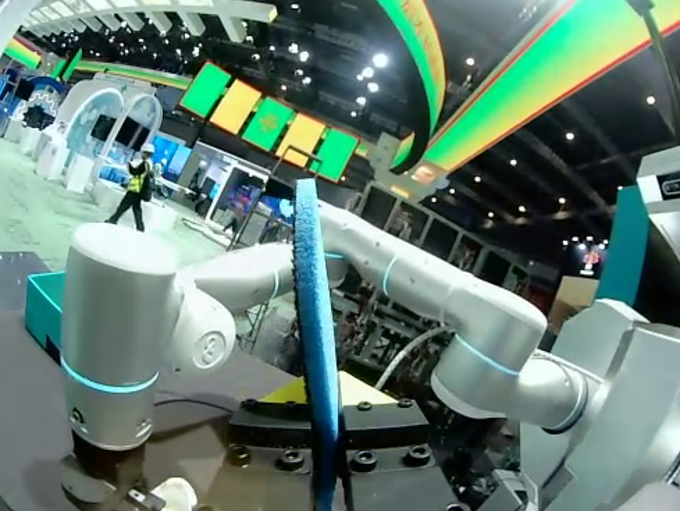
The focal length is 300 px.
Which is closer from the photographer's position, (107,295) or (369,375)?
(107,295)

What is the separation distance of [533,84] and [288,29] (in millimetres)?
4709

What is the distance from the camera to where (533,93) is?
129.34 inches

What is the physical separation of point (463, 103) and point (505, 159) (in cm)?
193.0

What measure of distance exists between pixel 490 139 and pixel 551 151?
1.47 meters

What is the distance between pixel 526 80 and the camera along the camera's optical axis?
3142 mm

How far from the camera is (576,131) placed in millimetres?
3741

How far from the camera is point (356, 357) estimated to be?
2.40 m

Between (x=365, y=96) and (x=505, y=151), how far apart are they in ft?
11.06

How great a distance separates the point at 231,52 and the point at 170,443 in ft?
26.19

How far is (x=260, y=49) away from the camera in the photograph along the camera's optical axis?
17.616 feet

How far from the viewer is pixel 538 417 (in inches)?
13.24

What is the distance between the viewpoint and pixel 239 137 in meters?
6.53

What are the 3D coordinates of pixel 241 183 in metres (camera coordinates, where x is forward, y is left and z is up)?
(6.684, 2.374, 1.754)

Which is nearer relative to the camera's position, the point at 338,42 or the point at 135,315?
the point at 135,315

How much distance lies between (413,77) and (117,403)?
17.389ft

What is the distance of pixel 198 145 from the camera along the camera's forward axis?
251.02 inches

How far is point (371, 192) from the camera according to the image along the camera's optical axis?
2309 mm

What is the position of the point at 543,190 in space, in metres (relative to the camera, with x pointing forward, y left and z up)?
(5.796, -4.914, 1.639)

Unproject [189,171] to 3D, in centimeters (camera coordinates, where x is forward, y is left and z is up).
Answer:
(638.6, 368.8, 208.1)

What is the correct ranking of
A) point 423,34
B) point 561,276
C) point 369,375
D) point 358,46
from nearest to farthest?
point 369,375 → point 423,34 → point 358,46 → point 561,276

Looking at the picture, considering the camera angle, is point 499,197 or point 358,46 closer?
point 358,46

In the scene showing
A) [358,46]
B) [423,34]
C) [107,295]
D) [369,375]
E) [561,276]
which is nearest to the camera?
[107,295]
